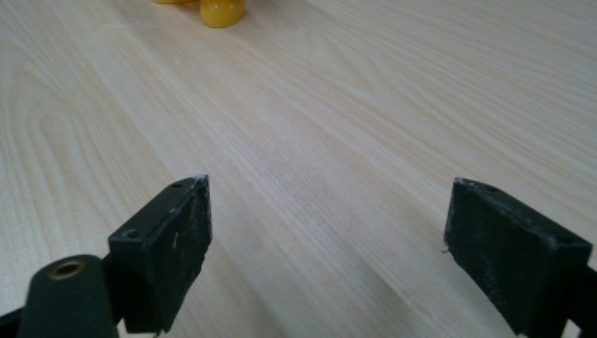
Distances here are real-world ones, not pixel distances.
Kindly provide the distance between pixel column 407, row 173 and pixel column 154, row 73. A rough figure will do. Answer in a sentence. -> Going straight from pixel column 407, row 173 to pixel column 154, row 73 covers 17 centimeters.
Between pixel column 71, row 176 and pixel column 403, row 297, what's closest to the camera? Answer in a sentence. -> The nearer to the camera, of pixel column 71, row 176 and pixel column 403, row 297, is pixel column 403, row 297.
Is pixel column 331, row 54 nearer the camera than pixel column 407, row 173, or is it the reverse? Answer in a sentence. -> Between pixel column 331, row 54 and pixel column 407, row 173, the one that comes first in depth is pixel column 407, row 173.
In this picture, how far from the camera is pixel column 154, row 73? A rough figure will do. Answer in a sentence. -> Looking through the camera, pixel column 154, row 73 is about 20 centimeters away.
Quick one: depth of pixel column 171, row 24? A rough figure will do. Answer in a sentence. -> The range from the camera to pixel column 171, row 24 is 24 centimeters.
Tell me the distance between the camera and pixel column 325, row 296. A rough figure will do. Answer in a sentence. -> The photo places pixel column 325, row 296 at a depth of 12 centimeters.
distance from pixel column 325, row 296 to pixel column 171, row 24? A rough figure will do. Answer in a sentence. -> A string stretched from pixel column 325, row 296 to pixel column 171, row 24 would measure 23 centimeters.
